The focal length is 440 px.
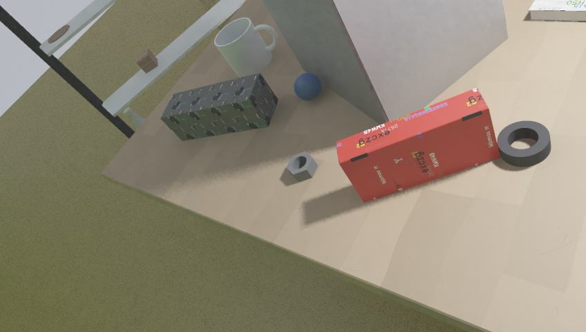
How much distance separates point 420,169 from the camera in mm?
537

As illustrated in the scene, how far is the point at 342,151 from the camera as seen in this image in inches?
20.99

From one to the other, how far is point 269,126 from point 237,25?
27.7 cm

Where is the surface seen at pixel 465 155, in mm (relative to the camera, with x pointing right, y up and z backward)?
(205, 13, -522)

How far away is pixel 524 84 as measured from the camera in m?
0.578

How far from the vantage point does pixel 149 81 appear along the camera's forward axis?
154.8 cm

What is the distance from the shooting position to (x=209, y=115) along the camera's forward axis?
79.8 centimetres

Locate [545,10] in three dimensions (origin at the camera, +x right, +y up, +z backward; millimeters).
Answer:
(354, 218, -616)

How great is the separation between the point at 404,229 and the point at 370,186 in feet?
0.226

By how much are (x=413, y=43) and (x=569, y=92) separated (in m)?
0.197

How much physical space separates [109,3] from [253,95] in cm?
89.0

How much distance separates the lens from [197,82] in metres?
1.017

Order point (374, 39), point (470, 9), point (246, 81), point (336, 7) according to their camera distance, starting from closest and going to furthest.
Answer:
point (336, 7) → point (374, 39) → point (470, 9) → point (246, 81)

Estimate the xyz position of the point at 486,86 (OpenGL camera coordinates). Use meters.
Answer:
(0.267, 0.110, -0.606)

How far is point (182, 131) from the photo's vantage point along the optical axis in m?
0.861

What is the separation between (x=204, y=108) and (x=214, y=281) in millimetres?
974

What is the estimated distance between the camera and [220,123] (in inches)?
31.87

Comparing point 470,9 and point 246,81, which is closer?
point 470,9

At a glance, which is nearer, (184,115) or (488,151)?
(488,151)

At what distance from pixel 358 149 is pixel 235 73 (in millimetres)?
514

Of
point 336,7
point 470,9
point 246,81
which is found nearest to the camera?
point 336,7

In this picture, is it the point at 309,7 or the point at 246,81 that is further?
the point at 246,81

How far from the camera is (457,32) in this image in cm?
59.2
